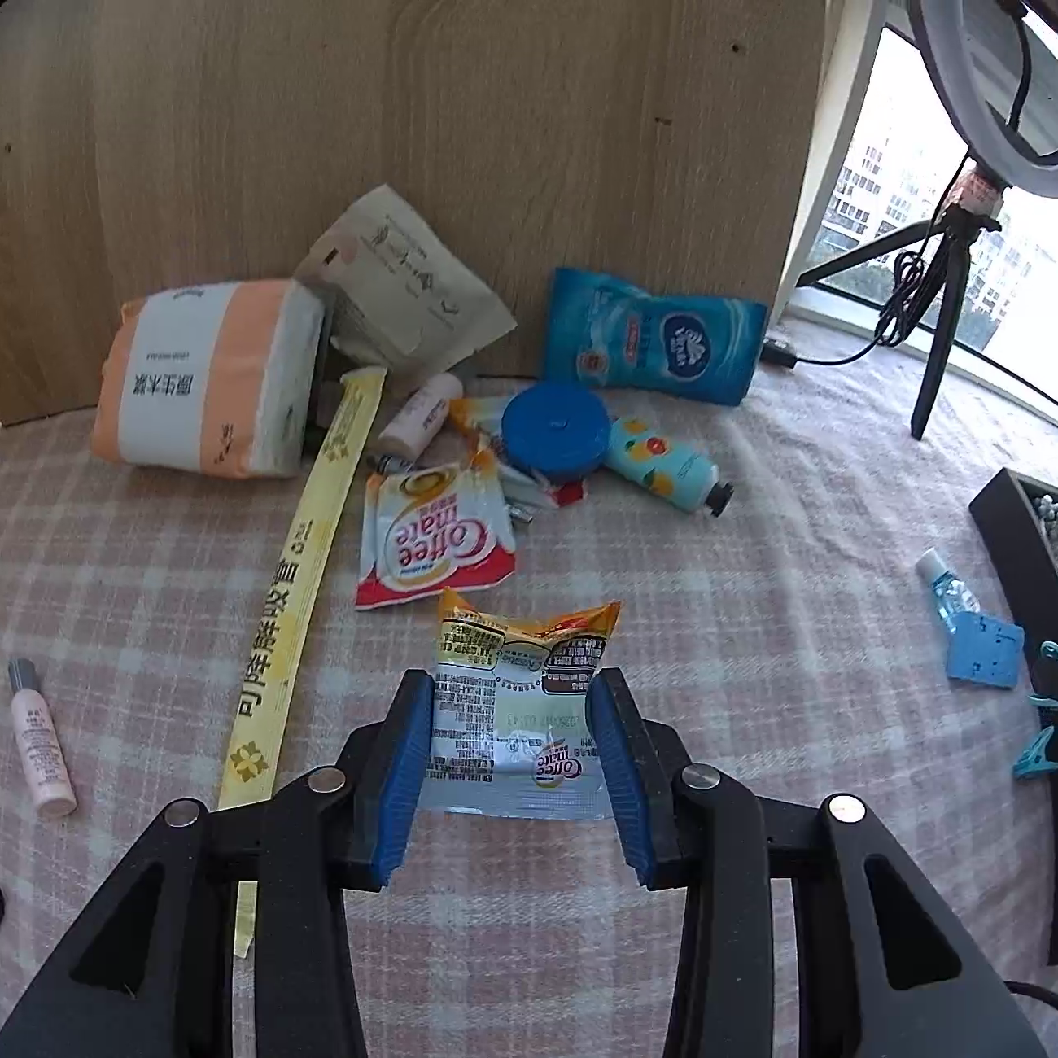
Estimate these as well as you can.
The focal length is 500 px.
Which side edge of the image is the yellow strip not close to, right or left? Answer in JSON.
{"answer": "right"}
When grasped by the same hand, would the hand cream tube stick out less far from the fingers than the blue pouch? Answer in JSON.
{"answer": "yes"}
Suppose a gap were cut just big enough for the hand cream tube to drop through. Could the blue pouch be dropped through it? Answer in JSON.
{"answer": "no"}
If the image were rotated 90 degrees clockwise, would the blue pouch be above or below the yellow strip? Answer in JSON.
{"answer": "below"}
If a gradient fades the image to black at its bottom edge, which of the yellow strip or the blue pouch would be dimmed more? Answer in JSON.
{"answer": "the yellow strip"}
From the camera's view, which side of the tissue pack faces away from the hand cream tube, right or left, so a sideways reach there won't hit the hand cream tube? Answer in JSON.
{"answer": "left"}
